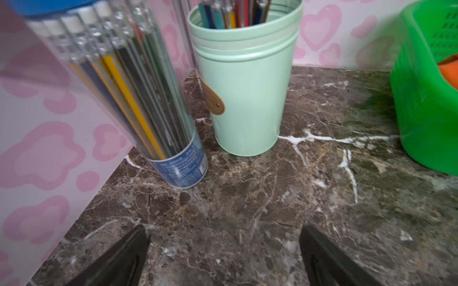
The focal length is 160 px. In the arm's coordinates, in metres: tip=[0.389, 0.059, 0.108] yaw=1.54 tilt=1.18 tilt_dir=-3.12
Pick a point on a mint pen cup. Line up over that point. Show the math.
Mint pen cup: at (244, 57)
Where the gripper would land: (237, 256)
Gap right in the picture ≈ 0.022 m
Gap up in the picture ≈ 0.108 m
Picture right, in the arm's axes = (cos(yaw), sin(yaw)) = (cos(1.54), sin(1.54)) = (0.031, 1.000)
Picture up, in the arm's axes = (-sin(yaw), cos(yaw)) = (-1.000, 0.031)
Move = gap right × picture right + gap up × picture up = 0.022 × (0.031, 1.000) + 0.108 × (-1.000, 0.031) = (-0.107, 0.025) m
Goal = tip + move = (0.389, 0.059) + (-0.107, 0.025) = (0.282, 0.084) m
Distance to move = √((-0.107)² + 0.025²) = 0.110 m
Lined up before moving (within 0.02 m)? 0.110 ≥ 0.02, so no
